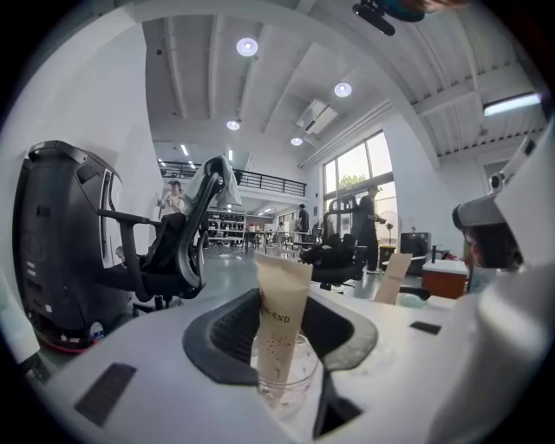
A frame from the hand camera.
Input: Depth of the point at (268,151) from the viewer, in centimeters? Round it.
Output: Approximately 562 centimeters
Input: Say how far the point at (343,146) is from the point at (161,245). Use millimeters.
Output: Approximately 5558 millimeters
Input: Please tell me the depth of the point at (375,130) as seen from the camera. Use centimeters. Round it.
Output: Approximately 310 centimeters
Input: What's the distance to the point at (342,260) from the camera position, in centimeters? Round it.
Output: Approximately 99 centimeters
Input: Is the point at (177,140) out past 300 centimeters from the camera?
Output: Yep
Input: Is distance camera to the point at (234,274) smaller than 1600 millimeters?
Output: Nope
